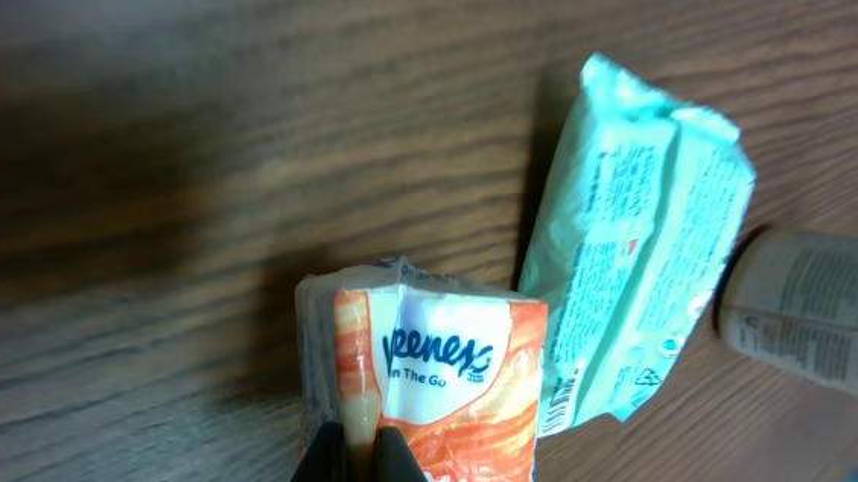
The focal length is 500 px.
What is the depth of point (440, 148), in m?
0.137
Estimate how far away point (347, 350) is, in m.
0.085
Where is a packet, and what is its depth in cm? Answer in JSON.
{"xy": [650, 181], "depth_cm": 14.7}
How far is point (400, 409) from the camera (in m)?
0.092
